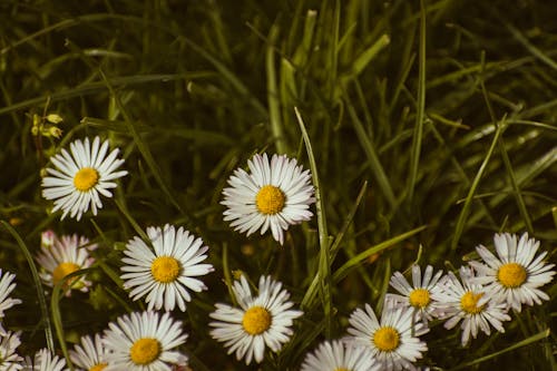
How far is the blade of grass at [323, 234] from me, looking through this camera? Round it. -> 26 cm
